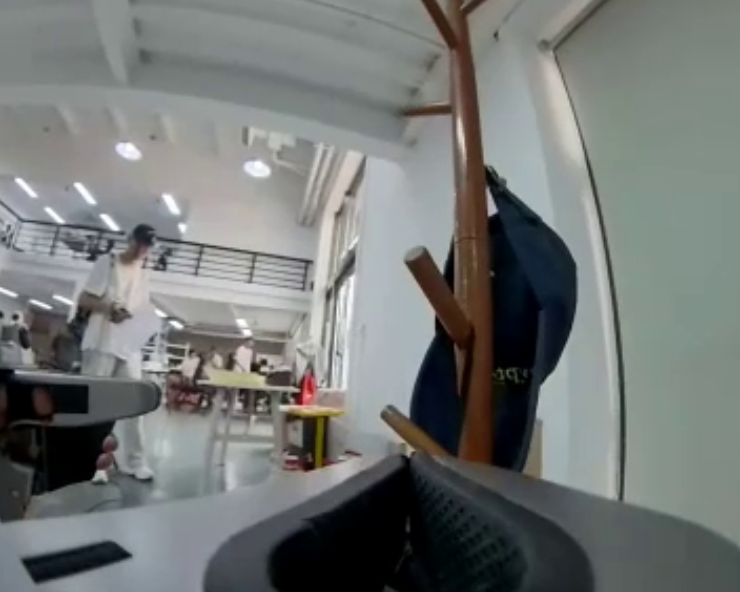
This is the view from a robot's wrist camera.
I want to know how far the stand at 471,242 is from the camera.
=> approx. 0.28 m
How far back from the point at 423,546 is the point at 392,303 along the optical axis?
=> approx. 2.11 m
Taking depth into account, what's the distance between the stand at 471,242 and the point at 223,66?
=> approx. 2.52 m
